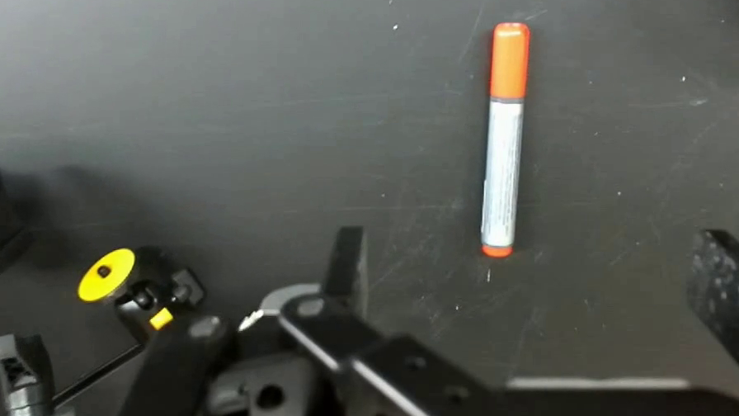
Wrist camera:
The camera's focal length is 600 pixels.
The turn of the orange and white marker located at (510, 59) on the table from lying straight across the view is 89 deg.
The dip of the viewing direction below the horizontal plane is 66 deg.
